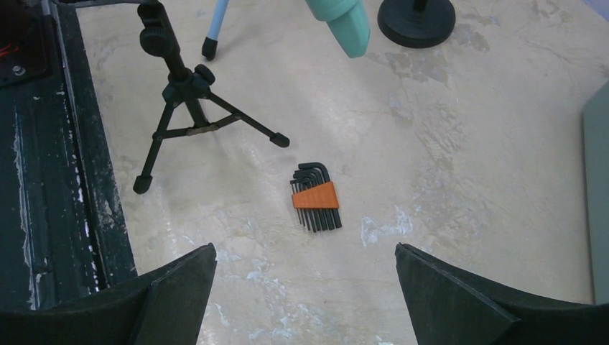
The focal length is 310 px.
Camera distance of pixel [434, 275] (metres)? 0.102
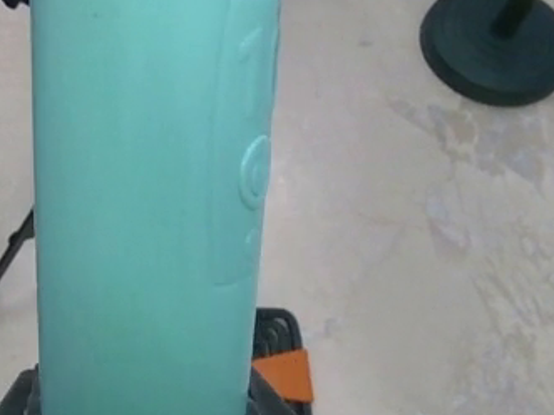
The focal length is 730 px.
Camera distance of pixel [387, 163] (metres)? 0.525
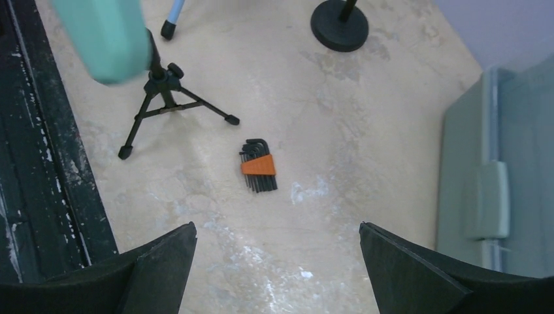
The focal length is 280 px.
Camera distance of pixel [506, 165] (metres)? 0.342
